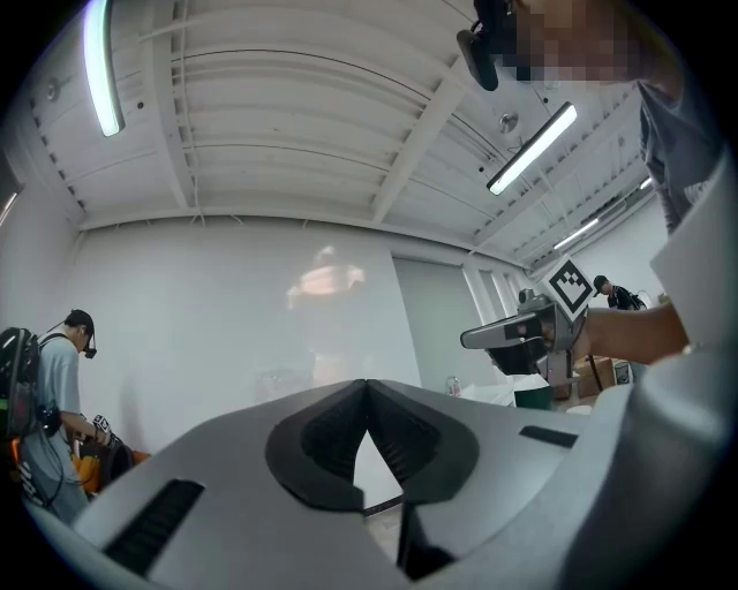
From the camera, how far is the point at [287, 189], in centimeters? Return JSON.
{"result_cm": 134.3}

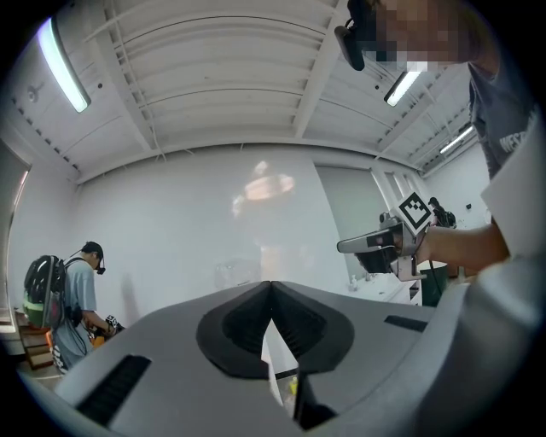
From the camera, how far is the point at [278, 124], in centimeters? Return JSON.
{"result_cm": 139.2}

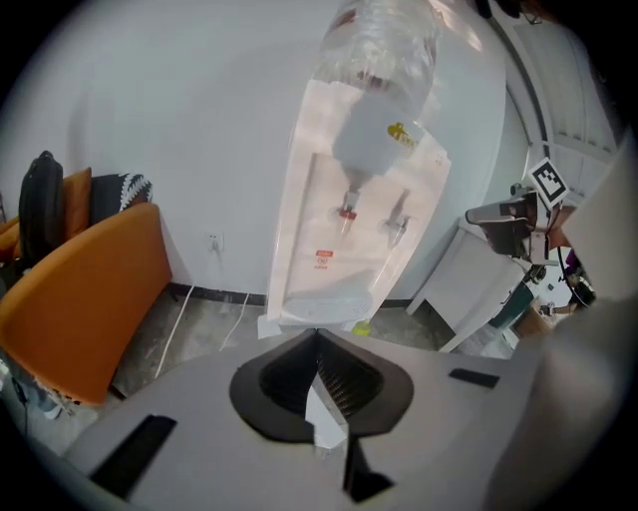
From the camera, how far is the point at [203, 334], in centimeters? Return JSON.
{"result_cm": 55.4}

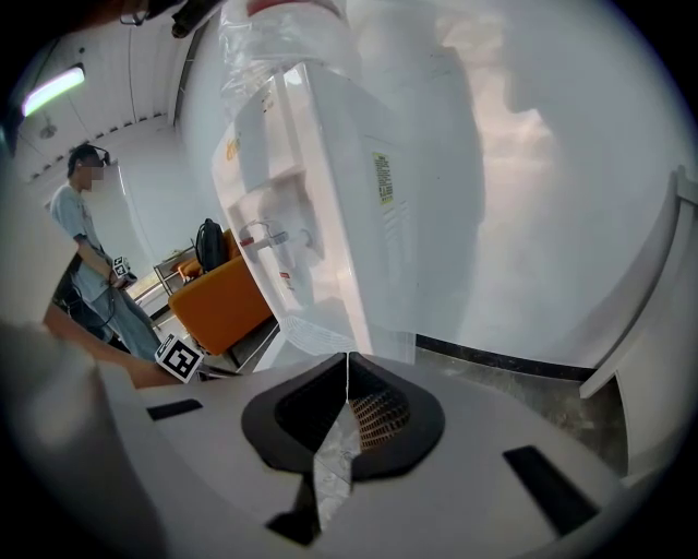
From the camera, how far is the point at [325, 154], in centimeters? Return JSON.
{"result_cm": 11.9}

